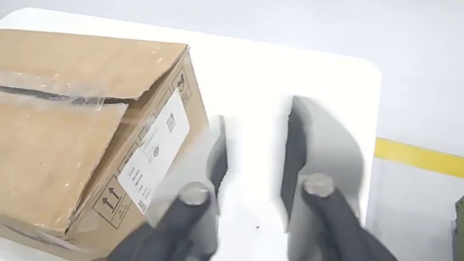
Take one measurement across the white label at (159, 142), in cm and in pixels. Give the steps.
Real size ≈ 12.3 cm
Edges: (131, 196), (182, 101)
Apparent size = √((182 − 131)² + (196 − 101)²) = 108 px
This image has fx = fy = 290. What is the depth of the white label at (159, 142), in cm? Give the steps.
Depth = focal length × real size / apparent size = 290 × 12.3 / 108 = 33.0 cm
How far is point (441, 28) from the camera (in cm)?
175.3
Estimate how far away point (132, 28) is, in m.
0.693
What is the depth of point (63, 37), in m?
0.388
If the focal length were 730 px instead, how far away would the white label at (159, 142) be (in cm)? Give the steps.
Depth = focal length × real size / apparent size = 730 × 12.3 / 108 = 83.1 cm
